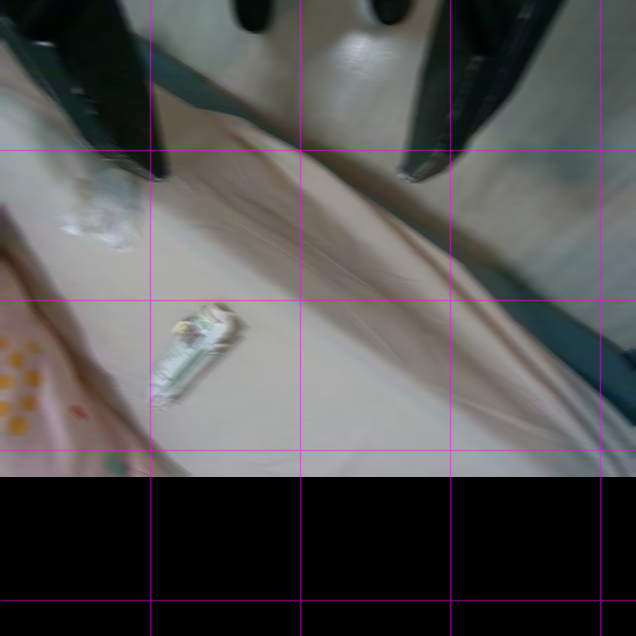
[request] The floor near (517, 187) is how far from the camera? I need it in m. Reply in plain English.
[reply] The z-distance from the camera to the floor near (517, 187) is 0.684 m.
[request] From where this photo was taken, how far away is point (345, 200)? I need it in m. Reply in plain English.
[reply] Point (345, 200) lies at roughly 0.474 m from the camera.
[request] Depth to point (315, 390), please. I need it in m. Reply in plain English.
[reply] From where the picture was taken, point (315, 390) is about 0.379 m away.
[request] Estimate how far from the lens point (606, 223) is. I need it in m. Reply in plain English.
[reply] Point (606, 223) lies at roughly 0.672 m from the camera.
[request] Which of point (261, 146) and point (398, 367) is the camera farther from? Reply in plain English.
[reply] Comparing how far point (261, 146) and point (398, 367) are from the camera, the farther is point (261, 146).
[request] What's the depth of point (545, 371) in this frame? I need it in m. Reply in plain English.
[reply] From the lens, point (545, 371) is about 0.420 m away.
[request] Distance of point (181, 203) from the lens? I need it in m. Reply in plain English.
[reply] In this image, the depth of point (181, 203) is roughly 0.366 m.
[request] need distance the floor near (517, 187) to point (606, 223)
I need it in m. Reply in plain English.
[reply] The estimated distance from point (606, 223) to the floor near (517, 187) is 0.155 m.
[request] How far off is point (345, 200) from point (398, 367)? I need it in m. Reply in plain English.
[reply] A straight line from point (398, 367) to point (345, 200) would be 0.203 m long.
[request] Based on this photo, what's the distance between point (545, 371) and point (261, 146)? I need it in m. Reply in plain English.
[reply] Going straight from point (545, 371) to point (261, 146) covers 0.400 m.
